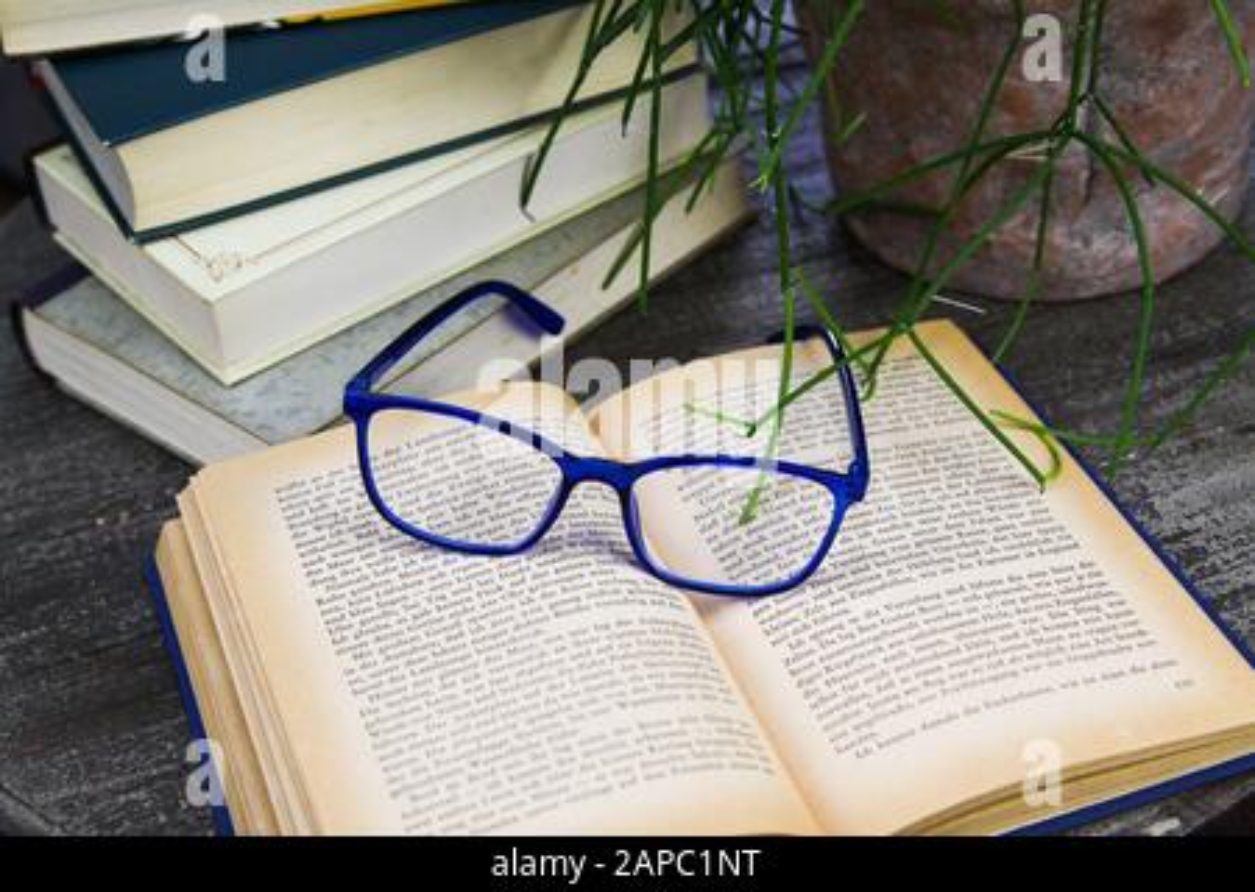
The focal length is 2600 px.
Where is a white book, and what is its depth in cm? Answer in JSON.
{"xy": [322, 374], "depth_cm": 73.5}
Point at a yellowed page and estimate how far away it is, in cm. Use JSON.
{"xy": [481, 659], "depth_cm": 63.4}
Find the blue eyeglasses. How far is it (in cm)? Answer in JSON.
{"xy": [539, 478], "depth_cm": 69.6}
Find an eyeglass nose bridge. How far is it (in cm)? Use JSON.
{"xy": [598, 472], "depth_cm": 67.6}
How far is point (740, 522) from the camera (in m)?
0.68
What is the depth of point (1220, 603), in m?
0.68
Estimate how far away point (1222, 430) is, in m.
0.74
